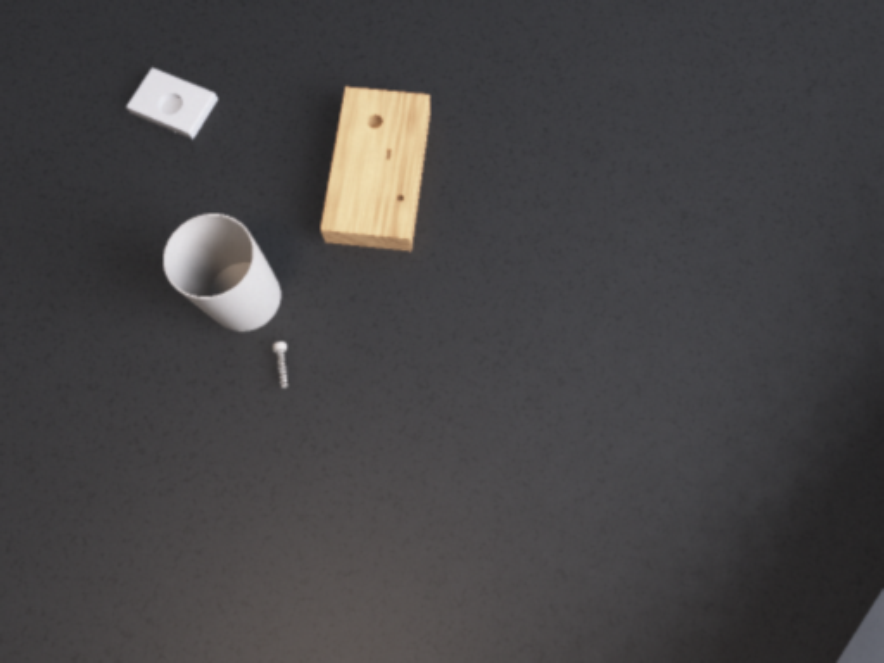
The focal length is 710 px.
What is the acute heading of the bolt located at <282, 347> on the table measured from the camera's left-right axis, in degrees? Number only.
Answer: 80
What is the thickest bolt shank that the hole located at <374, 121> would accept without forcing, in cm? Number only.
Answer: 1.5
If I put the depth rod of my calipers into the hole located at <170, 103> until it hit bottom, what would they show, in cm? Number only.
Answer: 0.8
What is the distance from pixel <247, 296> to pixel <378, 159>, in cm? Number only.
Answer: 18.0
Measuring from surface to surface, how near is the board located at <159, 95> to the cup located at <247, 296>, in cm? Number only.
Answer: 14.1
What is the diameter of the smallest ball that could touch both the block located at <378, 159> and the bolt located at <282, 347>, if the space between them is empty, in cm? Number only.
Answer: 10.2
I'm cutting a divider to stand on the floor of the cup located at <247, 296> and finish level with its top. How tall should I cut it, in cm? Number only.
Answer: 9.3
